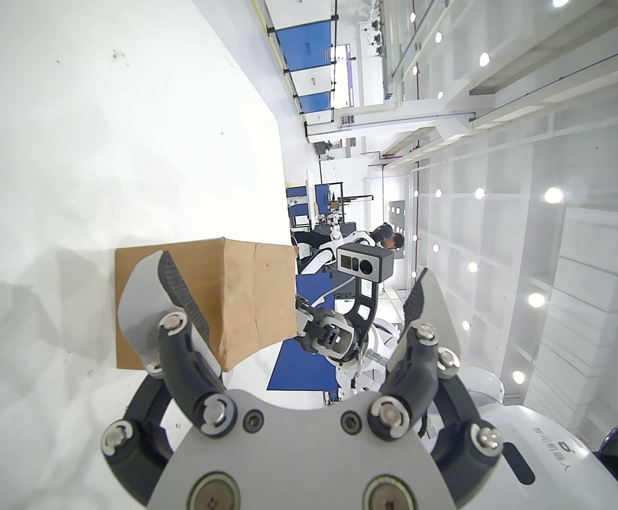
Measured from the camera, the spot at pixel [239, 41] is 226 cm away.
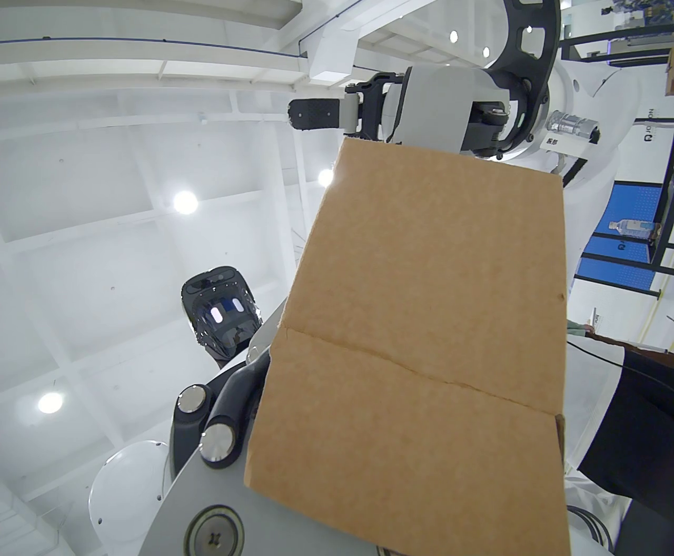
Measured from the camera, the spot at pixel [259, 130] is 524 cm away.
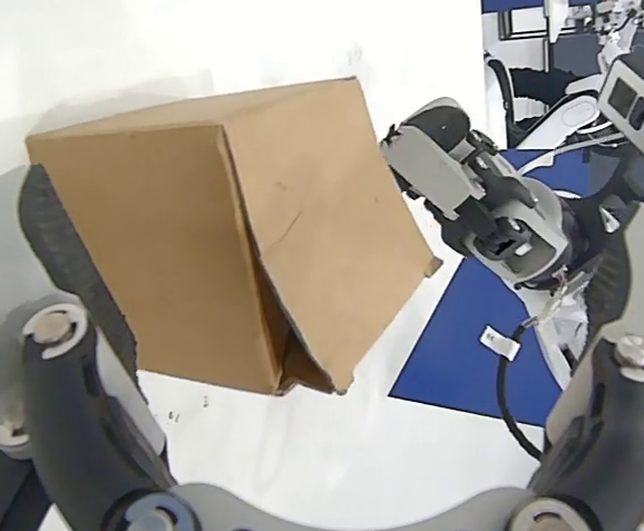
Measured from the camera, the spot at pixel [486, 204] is 26 cm away.
